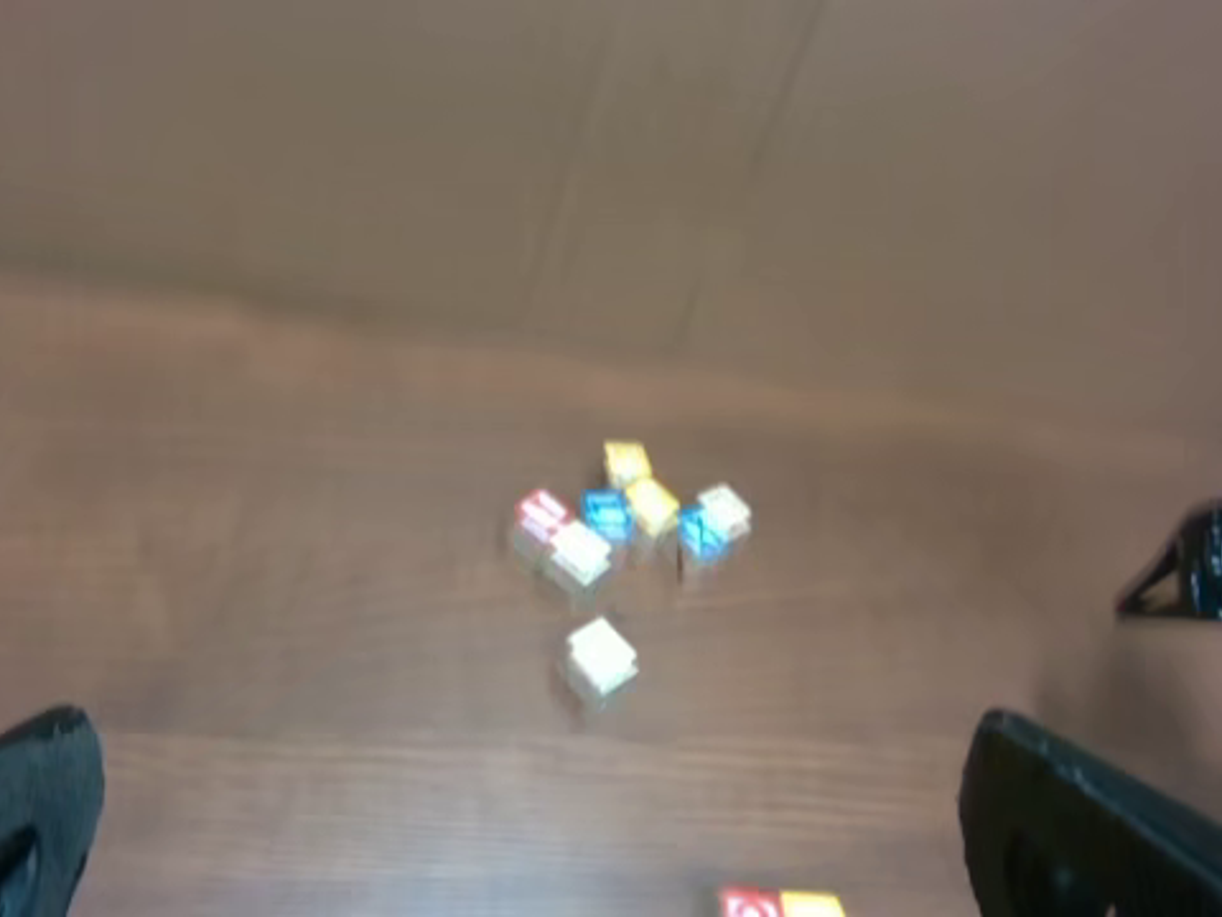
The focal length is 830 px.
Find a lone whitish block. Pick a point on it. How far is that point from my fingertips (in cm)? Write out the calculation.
Where the fingertips would meet: pixel (508, 753), depth ≈ 9.5 cm
Lone whitish block: pixel (596, 661), depth ≈ 45.5 cm
Forward = object depth − fingertip depth = 45.5 − 9.5 = 36.0 cm
Right of the fingertips ≈ 4.5 cm
Down from the fingertips ≈ 7.6 cm
Total distance = √(forward² + right² + down²) = √(36.0² + 4.5² + 7.6²) = 37.1 cm
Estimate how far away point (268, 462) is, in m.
0.543
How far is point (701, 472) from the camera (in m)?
0.639
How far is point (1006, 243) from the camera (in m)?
0.699
